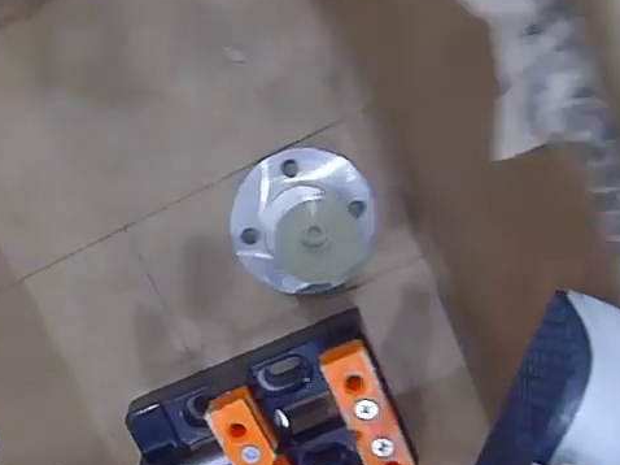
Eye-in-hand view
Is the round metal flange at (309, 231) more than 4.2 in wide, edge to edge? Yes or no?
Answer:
No
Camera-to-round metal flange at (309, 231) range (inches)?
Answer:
The round metal flange at (309, 231) sits about 9.5 in away.
